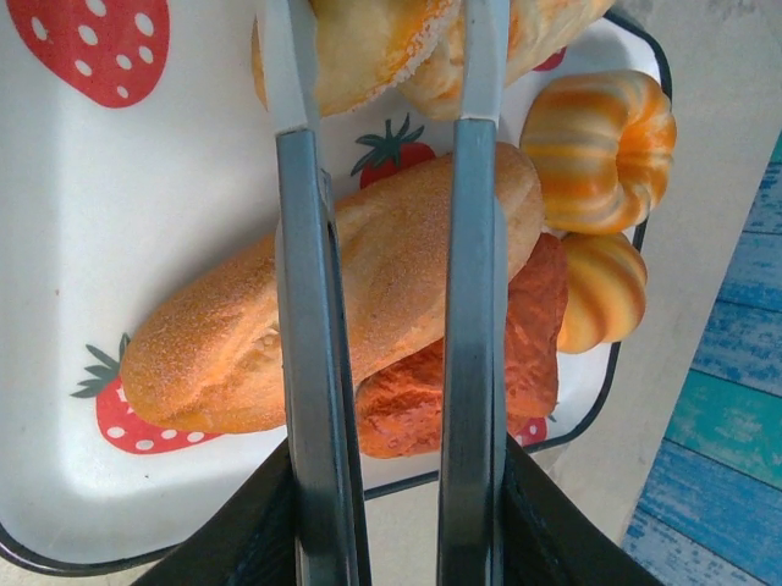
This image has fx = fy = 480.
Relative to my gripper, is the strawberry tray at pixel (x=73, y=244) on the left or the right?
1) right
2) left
2
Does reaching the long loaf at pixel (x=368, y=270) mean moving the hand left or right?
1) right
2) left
2
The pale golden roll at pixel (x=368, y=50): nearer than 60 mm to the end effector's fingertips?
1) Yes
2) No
2
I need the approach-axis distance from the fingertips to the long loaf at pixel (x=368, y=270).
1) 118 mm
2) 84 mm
2
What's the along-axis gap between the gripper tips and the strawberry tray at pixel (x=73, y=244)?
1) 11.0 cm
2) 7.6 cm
2
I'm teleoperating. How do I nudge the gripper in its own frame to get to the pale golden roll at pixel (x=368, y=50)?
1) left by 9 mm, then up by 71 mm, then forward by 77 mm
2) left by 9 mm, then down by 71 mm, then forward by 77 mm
1
